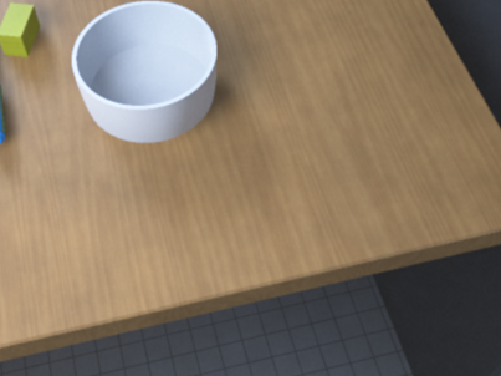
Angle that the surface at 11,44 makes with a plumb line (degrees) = 0 deg
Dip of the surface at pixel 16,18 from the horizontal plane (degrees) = 0 deg
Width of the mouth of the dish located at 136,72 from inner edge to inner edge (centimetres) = 11.8 cm
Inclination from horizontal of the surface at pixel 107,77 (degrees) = 0 deg
